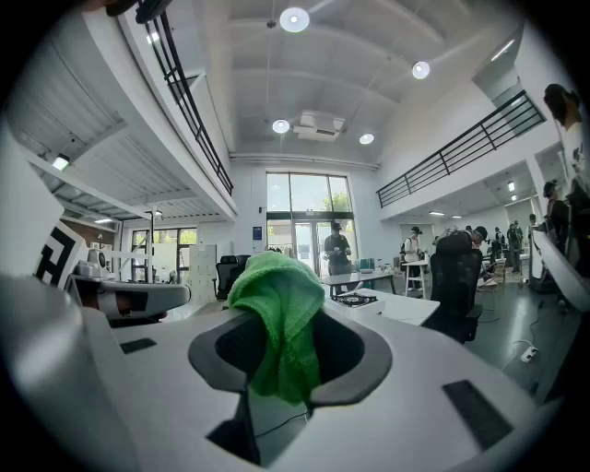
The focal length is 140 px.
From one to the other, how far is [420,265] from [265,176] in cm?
507.7

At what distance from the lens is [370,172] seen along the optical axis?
17.632ft

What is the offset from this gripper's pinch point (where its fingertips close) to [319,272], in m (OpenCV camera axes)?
(0.858, 1.270, 4.511)

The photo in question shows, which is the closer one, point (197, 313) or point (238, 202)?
point (197, 313)

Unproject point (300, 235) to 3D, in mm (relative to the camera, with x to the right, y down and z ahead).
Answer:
(192, 60, 4807)

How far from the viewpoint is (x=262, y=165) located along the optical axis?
481.0cm

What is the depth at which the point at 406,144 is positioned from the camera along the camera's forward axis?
3.413 metres

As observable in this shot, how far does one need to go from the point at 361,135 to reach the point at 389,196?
2.560 m

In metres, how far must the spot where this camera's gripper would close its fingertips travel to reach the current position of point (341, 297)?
0.817

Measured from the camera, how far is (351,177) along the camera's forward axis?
523.7cm

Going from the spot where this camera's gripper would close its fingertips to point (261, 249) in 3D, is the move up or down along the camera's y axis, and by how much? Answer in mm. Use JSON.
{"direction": "down", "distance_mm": 434}

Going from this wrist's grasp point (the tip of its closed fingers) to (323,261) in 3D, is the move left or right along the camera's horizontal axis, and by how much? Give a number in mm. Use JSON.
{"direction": "right", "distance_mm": 996}

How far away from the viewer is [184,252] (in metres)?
4.014

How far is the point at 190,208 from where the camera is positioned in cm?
347.6

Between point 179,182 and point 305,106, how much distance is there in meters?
3.965

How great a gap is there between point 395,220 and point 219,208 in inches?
253.09

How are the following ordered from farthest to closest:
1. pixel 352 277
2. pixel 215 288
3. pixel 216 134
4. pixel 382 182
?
pixel 382 182 → pixel 216 134 → pixel 215 288 → pixel 352 277

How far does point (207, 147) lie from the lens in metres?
2.504

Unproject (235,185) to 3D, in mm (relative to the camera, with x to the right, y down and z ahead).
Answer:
(-2047, -1670, 4473)

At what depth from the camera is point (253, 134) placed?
4.102 metres

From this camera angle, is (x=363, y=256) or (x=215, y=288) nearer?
(x=215, y=288)

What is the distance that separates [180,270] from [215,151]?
12.895ft

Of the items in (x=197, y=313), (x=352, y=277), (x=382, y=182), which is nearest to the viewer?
(x=352, y=277)

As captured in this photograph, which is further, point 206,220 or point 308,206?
point 308,206

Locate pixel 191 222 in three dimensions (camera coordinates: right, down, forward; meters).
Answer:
(-3.455, -0.375, 4.025)

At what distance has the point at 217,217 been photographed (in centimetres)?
414.5

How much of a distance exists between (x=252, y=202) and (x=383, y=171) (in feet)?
16.972
